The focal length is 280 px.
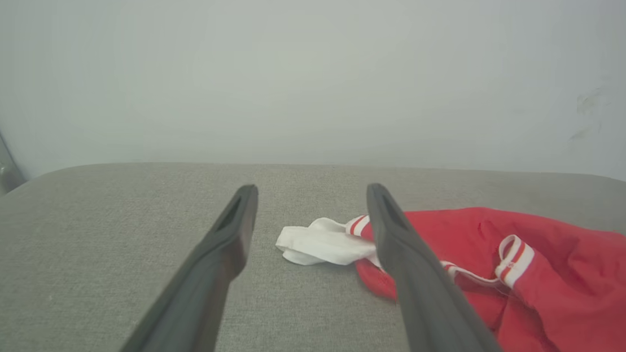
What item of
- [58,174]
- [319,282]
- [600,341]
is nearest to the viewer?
[600,341]

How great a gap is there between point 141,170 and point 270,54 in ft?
1.043

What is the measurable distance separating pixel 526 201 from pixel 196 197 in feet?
1.509

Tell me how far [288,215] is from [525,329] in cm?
23.5

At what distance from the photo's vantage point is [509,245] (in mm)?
212

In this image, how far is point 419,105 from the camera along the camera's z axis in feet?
2.011

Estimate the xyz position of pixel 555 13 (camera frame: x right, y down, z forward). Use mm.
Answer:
(507, -342, 529)

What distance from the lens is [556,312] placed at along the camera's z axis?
0.159 meters

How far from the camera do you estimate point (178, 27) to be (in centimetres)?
51.7

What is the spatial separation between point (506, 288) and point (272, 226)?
0.719 ft

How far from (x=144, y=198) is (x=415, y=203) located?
346mm

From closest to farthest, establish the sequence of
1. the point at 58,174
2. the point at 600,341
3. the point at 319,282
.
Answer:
the point at 600,341 < the point at 319,282 < the point at 58,174

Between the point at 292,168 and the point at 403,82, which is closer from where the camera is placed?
the point at 292,168

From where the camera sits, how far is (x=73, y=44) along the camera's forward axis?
52.0 centimetres

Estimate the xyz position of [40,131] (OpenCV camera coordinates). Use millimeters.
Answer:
(-610, -99, 604)

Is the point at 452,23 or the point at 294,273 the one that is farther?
the point at 452,23

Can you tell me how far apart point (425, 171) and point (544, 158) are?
0.492 metres

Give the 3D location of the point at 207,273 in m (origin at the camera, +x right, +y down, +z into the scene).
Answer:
(-0.026, 0.024, 0.069)

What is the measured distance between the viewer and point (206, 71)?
55.9 cm

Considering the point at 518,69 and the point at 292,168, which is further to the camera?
the point at 518,69

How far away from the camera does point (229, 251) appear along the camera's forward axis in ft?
0.257

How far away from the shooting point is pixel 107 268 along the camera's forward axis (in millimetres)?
249

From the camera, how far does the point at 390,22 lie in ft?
1.731
